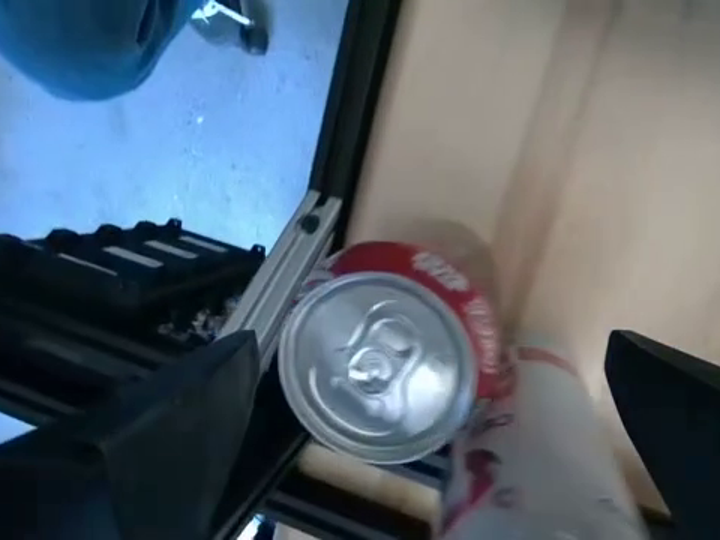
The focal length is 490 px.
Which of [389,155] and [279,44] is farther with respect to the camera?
[279,44]

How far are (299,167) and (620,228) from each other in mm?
960

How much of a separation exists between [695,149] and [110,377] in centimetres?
32.8

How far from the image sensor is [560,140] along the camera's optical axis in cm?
21.6

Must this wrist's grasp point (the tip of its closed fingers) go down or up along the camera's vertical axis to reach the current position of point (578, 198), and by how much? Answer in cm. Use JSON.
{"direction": "up", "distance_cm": 5.1}

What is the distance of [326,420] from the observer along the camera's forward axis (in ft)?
0.49

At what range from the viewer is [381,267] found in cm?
14.4

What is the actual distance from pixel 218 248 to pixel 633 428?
385 mm

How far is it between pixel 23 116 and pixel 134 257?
122.9 centimetres

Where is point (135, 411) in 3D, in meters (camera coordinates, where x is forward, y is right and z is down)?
(0.069, -0.030, 0.019)

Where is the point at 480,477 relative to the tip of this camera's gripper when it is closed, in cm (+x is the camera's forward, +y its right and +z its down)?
(2.0, 1.4, 3.7)

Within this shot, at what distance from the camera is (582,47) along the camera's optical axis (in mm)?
206

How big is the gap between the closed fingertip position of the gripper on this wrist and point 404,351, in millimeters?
36

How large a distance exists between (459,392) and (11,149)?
154.6 cm

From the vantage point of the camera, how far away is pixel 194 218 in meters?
1.21

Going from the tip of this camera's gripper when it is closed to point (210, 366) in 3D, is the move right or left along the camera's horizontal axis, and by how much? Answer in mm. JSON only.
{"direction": "left", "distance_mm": 44}

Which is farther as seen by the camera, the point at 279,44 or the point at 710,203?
the point at 279,44

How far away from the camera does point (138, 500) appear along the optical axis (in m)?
0.07

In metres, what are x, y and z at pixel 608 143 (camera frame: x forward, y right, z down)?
(0.210, 0.111, -0.057)

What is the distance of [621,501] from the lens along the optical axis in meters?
0.12

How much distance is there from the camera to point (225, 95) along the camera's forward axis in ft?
3.71

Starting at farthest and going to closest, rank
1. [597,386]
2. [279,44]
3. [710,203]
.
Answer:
1. [279,44]
2. [597,386]
3. [710,203]

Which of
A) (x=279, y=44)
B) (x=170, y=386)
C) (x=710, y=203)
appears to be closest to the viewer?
(x=170, y=386)

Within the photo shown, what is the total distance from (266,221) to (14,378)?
870 mm

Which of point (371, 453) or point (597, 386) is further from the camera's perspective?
point (597, 386)

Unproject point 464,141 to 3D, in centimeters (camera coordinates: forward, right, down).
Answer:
(22.8, 5.0, -6.1)

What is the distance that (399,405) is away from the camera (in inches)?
5.73
